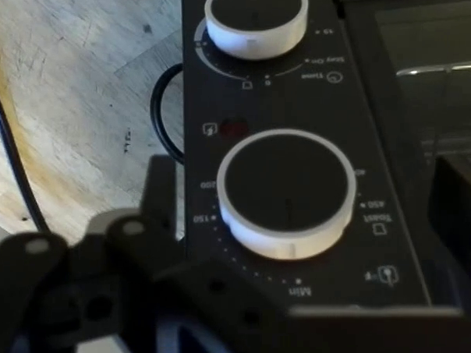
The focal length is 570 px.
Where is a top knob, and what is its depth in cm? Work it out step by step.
Location: (257, 5)
Endpoints: (206, 17), (306, 17)
Span in pixels = 306 - 206 = 100 px
Actual span ~ 3.9 cm
Depth = focal length * actual span / span in pixels = 570 * 3.9 / 100 = 22.2 cm
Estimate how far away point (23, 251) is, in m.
0.11
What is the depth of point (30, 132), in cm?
37.6
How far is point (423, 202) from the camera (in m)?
0.18
